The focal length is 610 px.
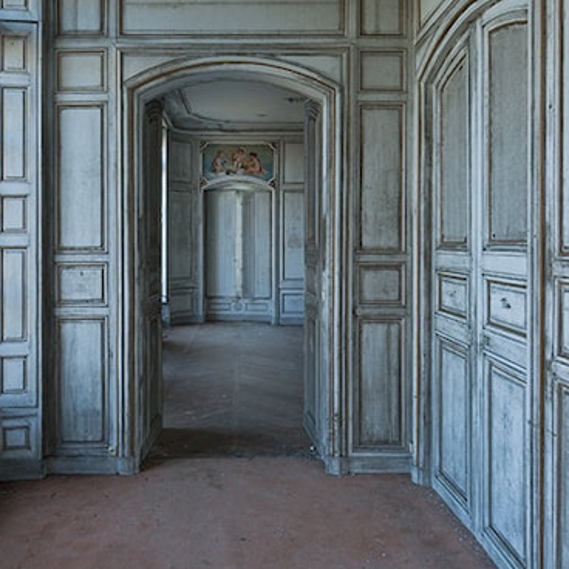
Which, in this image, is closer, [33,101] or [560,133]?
[560,133]

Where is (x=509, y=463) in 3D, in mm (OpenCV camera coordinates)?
(978, 776, 2786)

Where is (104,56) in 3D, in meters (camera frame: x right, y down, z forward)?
(-1.15, -1.45, 3.72)

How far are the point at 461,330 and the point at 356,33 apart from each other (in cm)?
197

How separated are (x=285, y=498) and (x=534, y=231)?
2.10 m

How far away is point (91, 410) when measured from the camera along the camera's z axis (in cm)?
385

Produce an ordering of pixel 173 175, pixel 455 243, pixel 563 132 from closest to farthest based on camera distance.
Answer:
pixel 563 132 → pixel 455 243 → pixel 173 175

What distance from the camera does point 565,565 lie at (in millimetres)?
2215

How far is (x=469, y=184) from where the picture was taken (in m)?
3.13

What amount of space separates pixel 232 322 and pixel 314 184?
22.3ft

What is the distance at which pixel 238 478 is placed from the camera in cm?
381

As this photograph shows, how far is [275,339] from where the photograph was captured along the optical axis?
359 inches

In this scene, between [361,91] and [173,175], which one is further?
[173,175]

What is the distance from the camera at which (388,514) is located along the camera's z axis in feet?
11.2

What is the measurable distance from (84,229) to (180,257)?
6754 millimetres

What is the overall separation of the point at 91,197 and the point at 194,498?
1.93m

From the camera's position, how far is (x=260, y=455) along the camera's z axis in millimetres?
4203

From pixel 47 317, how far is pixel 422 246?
239 centimetres

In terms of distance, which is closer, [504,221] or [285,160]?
[504,221]

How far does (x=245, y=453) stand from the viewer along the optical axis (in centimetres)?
422

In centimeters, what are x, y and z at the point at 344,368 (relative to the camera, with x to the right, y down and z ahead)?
(37, 53, 397)

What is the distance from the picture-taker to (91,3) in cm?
370

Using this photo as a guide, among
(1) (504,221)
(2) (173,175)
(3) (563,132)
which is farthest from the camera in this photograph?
(2) (173,175)
